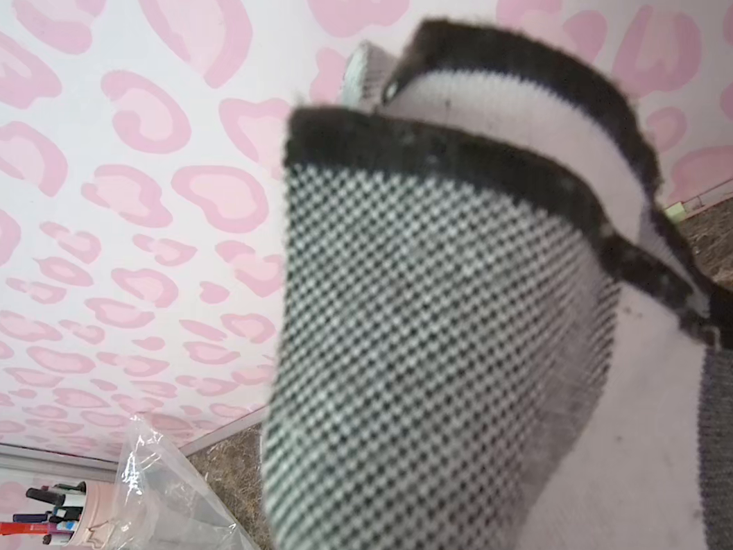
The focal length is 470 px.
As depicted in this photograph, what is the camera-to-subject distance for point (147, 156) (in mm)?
368

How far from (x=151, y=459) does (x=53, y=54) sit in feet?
2.15

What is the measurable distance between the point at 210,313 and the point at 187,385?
0.653 feet

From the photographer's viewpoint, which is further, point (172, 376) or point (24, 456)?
point (24, 456)

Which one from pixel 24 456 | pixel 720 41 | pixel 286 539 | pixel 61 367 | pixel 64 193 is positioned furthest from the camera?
pixel 24 456

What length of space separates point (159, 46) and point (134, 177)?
0.372 ft

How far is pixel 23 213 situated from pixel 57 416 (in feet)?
1.56

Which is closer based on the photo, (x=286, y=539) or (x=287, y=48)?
(x=286, y=539)

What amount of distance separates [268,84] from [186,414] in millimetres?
589

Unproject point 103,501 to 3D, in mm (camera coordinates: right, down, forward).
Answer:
(-418, 343, 760)

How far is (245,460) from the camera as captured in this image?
2.213 feet

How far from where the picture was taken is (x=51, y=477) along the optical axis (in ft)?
2.98

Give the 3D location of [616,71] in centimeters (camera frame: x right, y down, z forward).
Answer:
(16.0, -12.0, 29.5)

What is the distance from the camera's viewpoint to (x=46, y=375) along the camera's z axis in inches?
25.80

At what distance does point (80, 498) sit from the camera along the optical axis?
0.74 metres

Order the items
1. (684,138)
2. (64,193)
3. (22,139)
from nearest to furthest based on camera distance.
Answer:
1. (684,138)
2. (22,139)
3. (64,193)

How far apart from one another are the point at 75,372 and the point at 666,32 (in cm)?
72.4

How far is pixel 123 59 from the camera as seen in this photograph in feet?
1.02

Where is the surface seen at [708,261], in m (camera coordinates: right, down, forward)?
(0.253, -0.009, 0.325)

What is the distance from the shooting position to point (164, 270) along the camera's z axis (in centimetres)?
47.4

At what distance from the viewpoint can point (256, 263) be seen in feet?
1.51

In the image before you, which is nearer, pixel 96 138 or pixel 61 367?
pixel 96 138

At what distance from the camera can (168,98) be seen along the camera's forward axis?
0.33 metres
